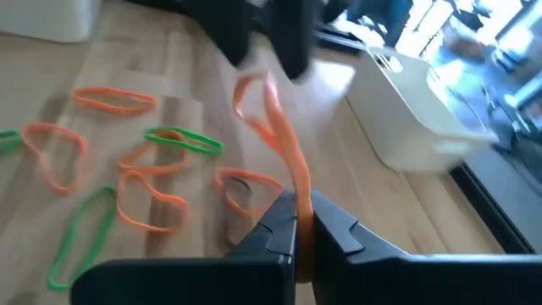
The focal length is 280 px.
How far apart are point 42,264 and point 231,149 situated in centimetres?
17.8

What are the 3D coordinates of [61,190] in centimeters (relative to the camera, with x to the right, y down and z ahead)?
(-16.6, 2.9, 21.0)

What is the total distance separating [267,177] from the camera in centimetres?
28.5

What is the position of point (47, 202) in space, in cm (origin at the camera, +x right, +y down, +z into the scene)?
(-17.1, 3.8, 20.3)

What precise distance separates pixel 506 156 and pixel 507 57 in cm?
243.9

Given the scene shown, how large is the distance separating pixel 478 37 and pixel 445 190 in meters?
4.575

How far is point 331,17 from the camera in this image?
21.6 cm

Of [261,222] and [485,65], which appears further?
[485,65]

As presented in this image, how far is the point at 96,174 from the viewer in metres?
0.229

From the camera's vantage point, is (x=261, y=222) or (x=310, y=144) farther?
(x=310, y=144)

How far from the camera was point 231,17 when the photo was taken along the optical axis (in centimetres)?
10.5

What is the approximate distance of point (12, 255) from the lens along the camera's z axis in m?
0.176

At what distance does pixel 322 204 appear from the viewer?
3.41 inches

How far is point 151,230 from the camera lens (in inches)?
8.44

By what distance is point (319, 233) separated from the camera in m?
0.076

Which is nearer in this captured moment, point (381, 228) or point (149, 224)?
point (149, 224)

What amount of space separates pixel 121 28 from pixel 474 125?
3.078m

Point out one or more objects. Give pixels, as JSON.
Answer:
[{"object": "orange rubber band", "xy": [270, 119]}]
